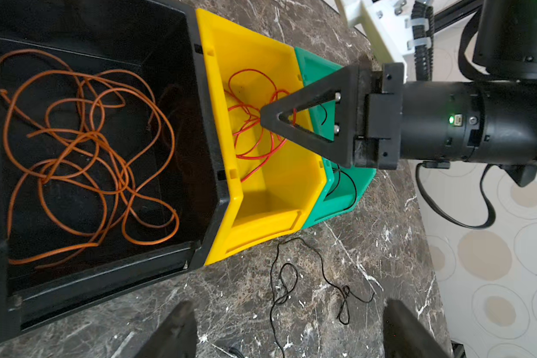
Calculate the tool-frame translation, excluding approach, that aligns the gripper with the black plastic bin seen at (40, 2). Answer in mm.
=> The gripper should go 146 mm to the left and 85 mm up.
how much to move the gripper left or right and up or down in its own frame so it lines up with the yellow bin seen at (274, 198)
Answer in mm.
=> To line the gripper up with the yellow bin seen at (274, 198) in its own frame, it should move 14 mm to the left and 101 mm down.
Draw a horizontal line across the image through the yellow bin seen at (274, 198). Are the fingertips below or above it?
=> The fingertips appear below the yellow bin seen at (274, 198) in the image.
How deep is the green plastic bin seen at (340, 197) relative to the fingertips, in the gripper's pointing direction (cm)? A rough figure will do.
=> 24 cm along the approach axis.
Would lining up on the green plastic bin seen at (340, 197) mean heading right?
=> yes
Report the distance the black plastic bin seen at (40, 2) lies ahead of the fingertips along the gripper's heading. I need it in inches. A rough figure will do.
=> Something like 5 in.
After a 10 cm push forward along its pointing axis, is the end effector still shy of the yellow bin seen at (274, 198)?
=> yes
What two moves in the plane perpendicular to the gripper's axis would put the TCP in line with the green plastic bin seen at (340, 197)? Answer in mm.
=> To line the gripper up with the green plastic bin seen at (340, 197) in its own frame, it should move 69 mm to the right and 124 mm down.
